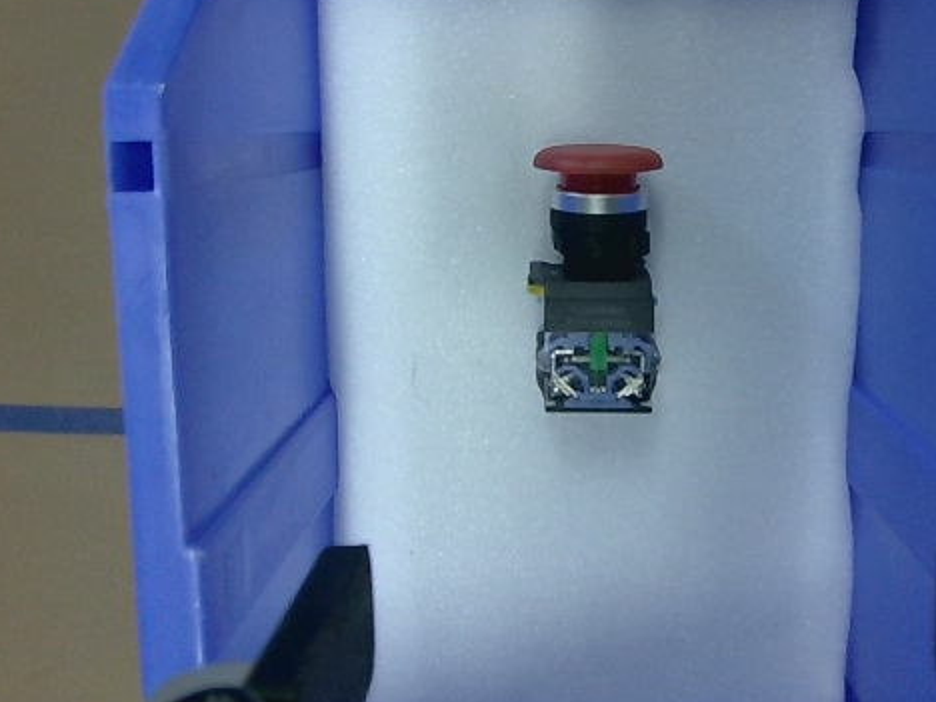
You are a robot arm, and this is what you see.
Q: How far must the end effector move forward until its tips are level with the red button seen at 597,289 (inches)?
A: 4.4 inches.
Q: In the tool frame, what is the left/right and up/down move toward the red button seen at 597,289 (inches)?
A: 0.5 inches to the left; 1.1 inches up.
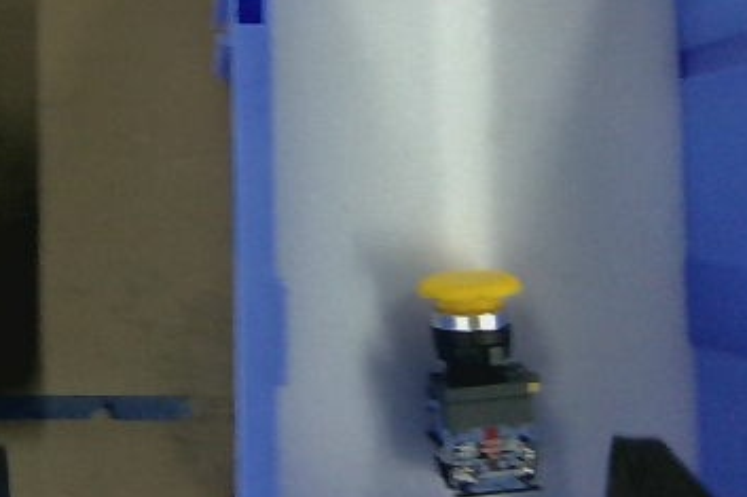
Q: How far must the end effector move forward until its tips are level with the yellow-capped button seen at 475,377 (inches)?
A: 7.9 inches.
